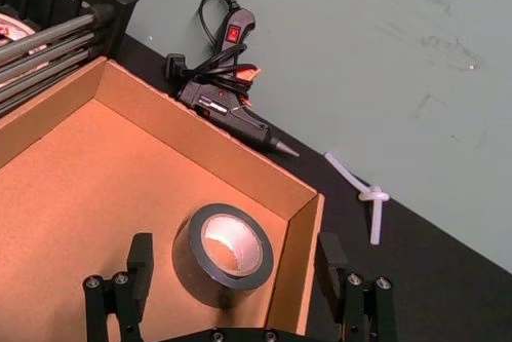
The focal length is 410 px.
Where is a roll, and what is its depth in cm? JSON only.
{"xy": [222, 249], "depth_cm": 27.5}
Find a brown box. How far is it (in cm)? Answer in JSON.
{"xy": [35, 207], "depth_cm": 24.0}
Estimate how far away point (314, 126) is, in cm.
41.0
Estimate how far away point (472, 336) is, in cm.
32.8
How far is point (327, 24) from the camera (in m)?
0.36
